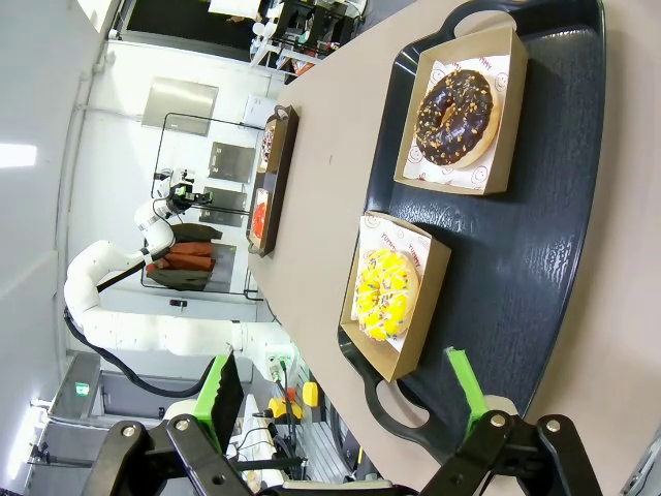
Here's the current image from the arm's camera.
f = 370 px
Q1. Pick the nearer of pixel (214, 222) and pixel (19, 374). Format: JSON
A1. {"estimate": "pixel (19, 374)"}

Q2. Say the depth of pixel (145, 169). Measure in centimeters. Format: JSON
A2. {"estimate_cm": 379}

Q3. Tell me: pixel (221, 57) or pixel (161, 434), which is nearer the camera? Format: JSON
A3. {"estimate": "pixel (161, 434)"}

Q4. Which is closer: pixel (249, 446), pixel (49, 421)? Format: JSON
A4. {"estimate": "pixel (249, 446)"}

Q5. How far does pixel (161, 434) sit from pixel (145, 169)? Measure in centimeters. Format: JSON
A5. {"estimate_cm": 435}

